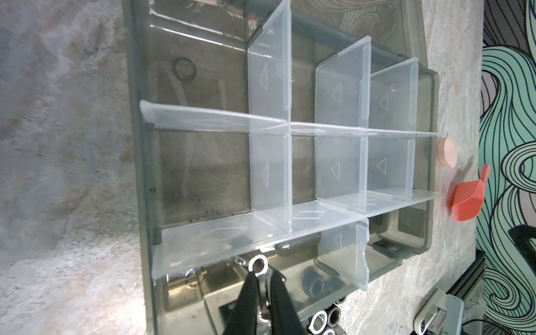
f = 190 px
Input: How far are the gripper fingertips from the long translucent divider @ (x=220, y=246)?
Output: 3cm
